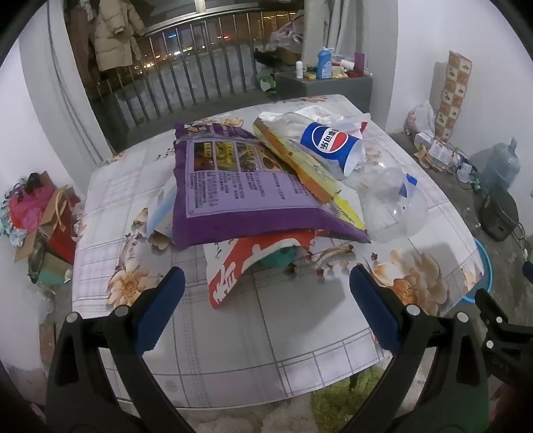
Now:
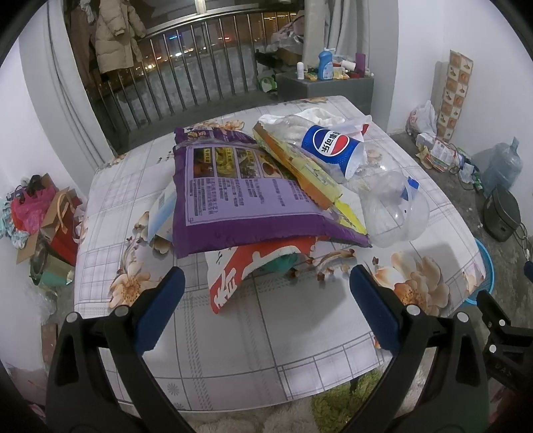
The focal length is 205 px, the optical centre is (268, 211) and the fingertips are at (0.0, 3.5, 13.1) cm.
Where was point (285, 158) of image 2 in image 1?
[285, 153]
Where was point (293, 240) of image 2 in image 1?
[293, 233]
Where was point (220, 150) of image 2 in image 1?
[221, 144]
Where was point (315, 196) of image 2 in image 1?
[314, 190]
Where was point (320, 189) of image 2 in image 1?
[320, 183]
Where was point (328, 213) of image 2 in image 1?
[328, 208]
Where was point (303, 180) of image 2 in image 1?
[303, 174]
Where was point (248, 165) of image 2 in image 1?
[248, 159]
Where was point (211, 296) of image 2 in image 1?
[210, 292]
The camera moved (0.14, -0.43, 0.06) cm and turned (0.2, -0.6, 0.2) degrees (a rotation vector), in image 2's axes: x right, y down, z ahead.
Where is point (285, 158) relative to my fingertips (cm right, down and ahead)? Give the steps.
In image 1: (285, 153)
Lens distortion: small
Without the rotation = (285, 153) rotated by (-0.2, 0.6, -0.2) degrees = (287, 154)
Disparity in y = 154 - 158 = -4 px, too small to triangulate
Estimated depth ~ 16.8 cm
Right of the camera ~ 1.5 cm
Down from the camera ~ -4.5 cm
From the fingertips = (right, down, depth) - fingertips = (1.5, -4.5, 16.8) - (0.0, 3.5, 13.1) = (1.5, -8.0, 3.7) cm
Between the fingers? no
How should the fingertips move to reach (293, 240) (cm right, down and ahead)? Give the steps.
In image 1: (293, 233)
Lens distortion: small
Without the rotation = (293, 233) rotated by (-0.2, 0.6, -0.2) degrees = (295, 234)
Disparity in y = 234 - 240 = -6 px, too small to triangulate
Estimated depth ~ 13.9 cm
Right of the camera = (x - centre x) * depth / focal length = (293 - 268) * 13.9 / 205 = 1.7 cm
Down from the camera = (y - centre y) * depth / focal length = (240 - 211) * 13.9 / 205 = 2.0 cm
From the fingertips = (right, down, depth) - fingertips = (1.7, 2.0, 13.9) - (0.0, 3.5, 13.1) = (1.7, -1.5, 0.8) cm
Between the fingers? maybe
